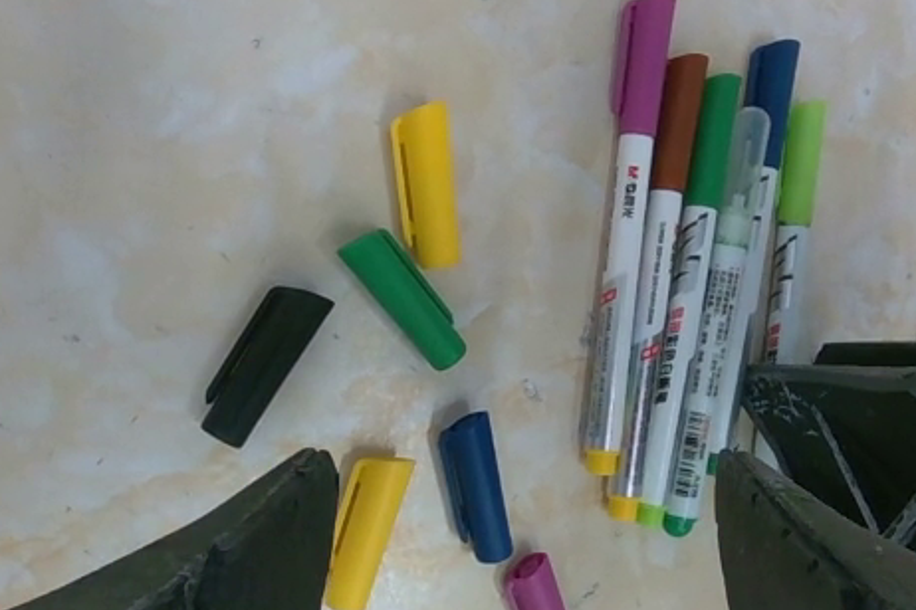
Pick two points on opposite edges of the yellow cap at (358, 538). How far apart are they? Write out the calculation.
True span: about 4.1 cm
Edge pixels: (335, 608), (385, 458)
Span in pixels = sqrt((385 - 335)^2 + (608 - 458)^2) = 158 px
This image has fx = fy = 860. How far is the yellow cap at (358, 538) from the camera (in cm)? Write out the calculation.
Distance = focal length * true span / span in pixels = 860 * 4.1 / 158 = 22.3 cm
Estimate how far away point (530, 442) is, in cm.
25.1
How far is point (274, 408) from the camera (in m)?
0.214
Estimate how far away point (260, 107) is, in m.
0.205
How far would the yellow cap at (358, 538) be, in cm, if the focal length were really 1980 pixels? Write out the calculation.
Distance = focal length * true span / span in pixels = 1980 * 4.1 / 158 = 51.4 cm
